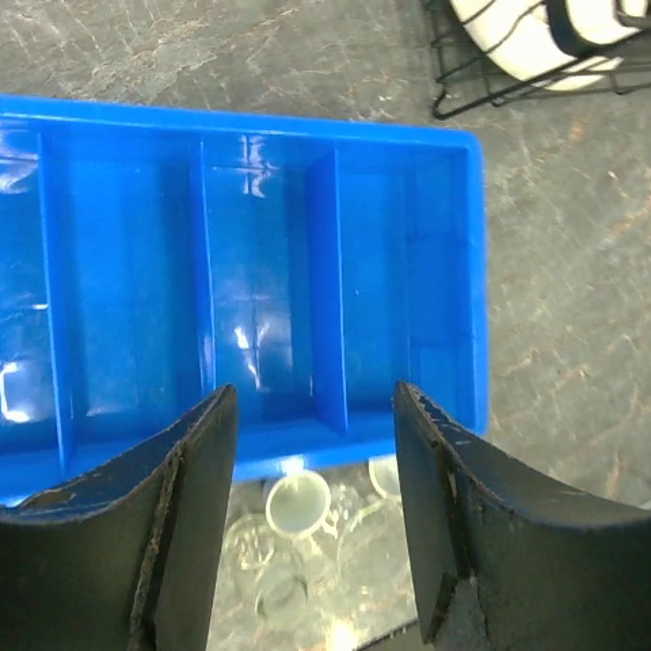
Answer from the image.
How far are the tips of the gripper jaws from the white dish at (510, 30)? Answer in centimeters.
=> 35.8 cm
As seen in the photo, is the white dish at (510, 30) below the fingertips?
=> no
